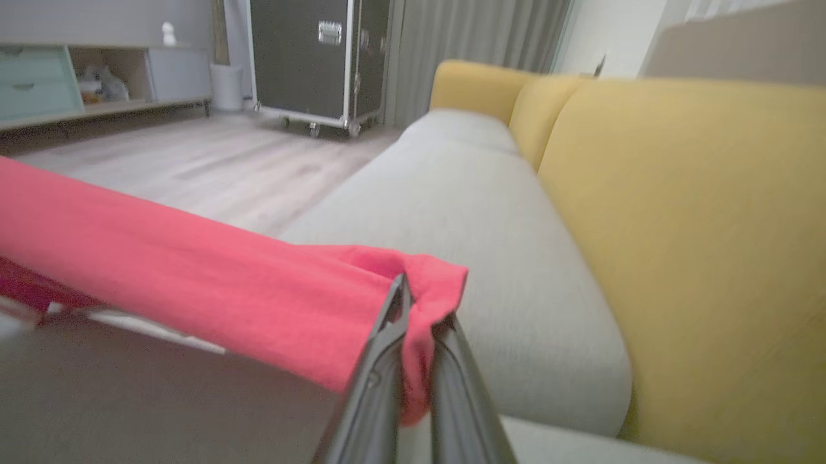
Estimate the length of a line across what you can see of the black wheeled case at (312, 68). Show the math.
True size ≈ 102.9 cm
Endpoints: (253, 68), (383, 68)
Size in the image = 383 - 253 = 130 px
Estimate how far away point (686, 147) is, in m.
0.454
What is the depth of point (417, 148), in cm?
106.2
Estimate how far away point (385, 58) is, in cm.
284.0
